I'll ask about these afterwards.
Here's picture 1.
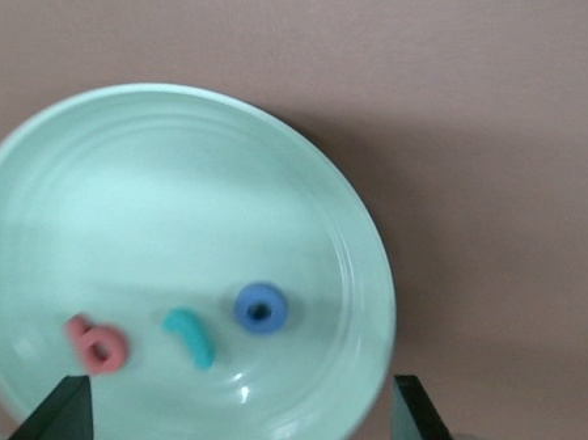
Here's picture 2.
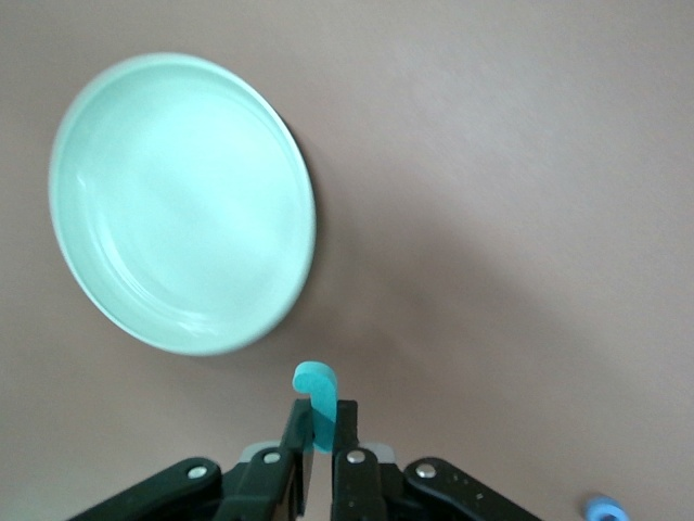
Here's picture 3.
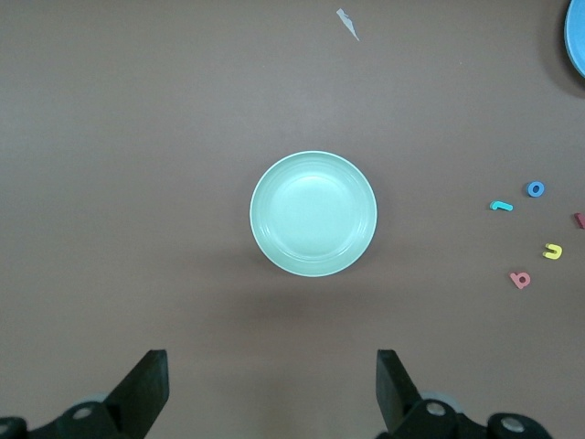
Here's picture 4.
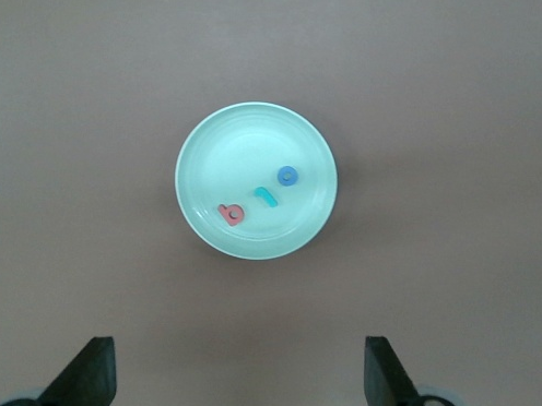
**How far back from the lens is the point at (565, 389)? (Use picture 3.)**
608 mm

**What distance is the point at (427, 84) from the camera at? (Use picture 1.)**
208 mm

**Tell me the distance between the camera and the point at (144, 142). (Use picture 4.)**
530 mm

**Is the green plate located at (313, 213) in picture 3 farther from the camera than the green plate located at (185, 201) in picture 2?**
yes

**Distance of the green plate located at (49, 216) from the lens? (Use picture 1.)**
231 mm

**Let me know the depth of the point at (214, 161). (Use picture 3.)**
567 mm

